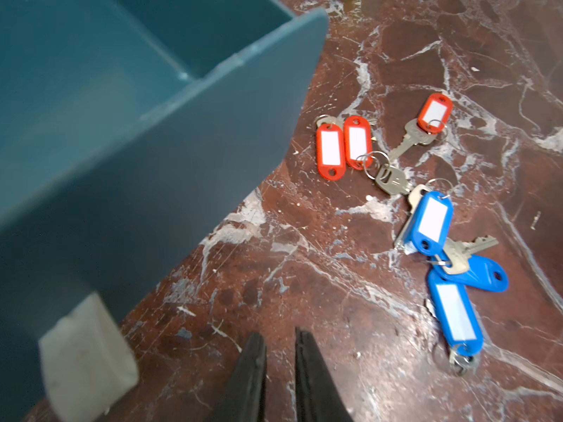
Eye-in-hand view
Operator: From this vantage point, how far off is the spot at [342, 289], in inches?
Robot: 6.1 in
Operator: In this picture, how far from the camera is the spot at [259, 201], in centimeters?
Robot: 17.5 cm
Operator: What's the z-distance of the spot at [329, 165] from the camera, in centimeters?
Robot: 18.7 cm
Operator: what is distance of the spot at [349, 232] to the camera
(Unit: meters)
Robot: 0.170 m
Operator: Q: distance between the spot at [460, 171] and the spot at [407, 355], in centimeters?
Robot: 14.0 cm
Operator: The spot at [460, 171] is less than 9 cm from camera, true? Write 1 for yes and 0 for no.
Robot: 0
